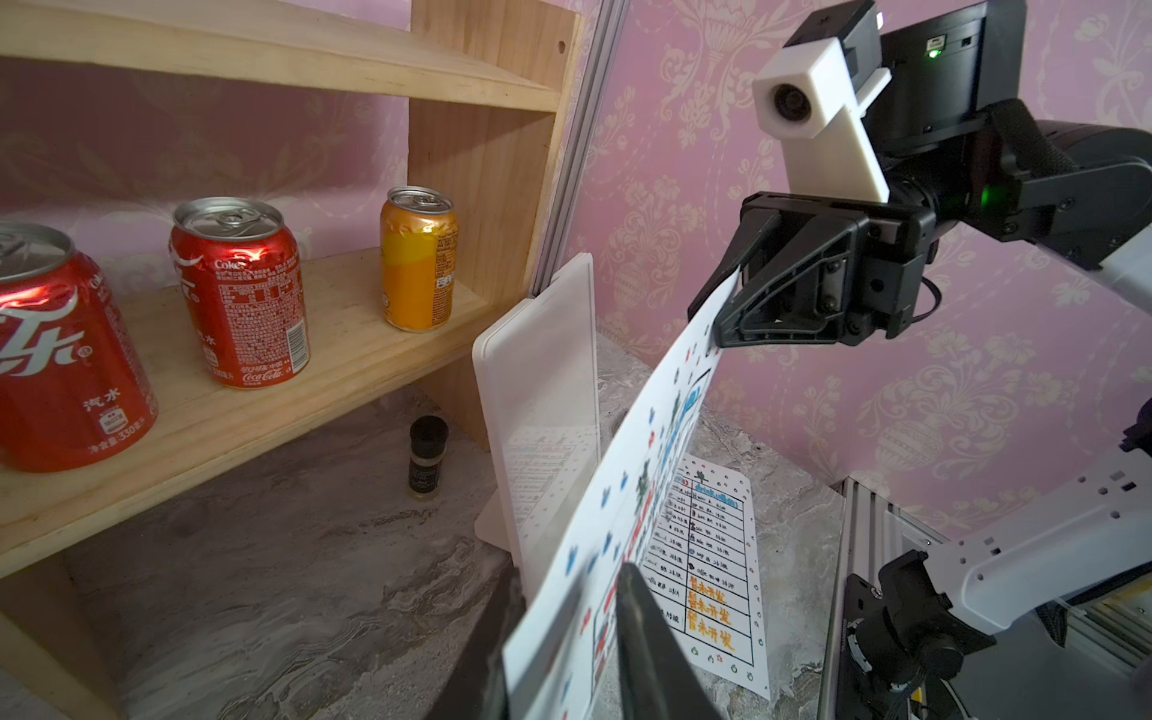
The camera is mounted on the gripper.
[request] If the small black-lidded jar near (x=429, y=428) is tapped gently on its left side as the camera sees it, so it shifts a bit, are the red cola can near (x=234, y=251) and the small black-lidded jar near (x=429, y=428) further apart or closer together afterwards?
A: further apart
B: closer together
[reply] A
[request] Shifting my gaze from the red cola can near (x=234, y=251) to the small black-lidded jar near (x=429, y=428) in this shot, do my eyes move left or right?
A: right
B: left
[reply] A
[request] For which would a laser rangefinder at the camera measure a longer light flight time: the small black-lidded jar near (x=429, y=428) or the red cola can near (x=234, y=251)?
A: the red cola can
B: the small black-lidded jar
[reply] B
